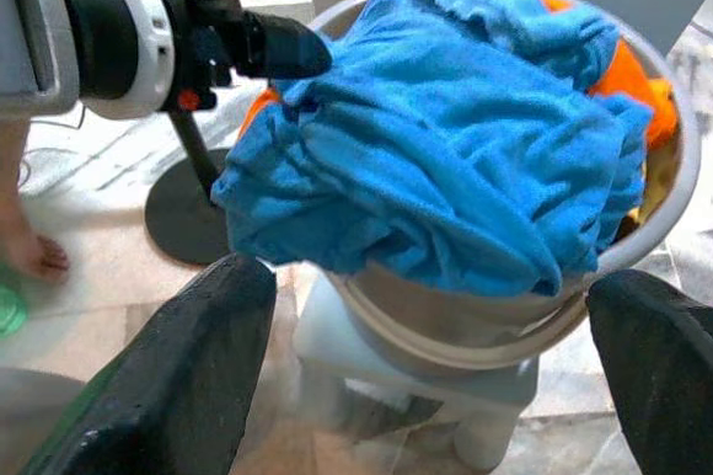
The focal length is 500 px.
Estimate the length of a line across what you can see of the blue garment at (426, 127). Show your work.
Physical size ≈ 22.4 cm
Endpoints: (275, 104), (642, 162)
Size in the image = √((642 − 275)² + (162 − 104)²) = 372 px
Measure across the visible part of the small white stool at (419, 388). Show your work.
Physical size ≈ 31.2 cm
Endpoints: (294, 340), (514, 425)
Size in the image = √((514 − 294)² + (425 − 340)²) = 236 px
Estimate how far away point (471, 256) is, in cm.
26.1
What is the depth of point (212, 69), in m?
0.248
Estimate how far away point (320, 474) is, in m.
0.793
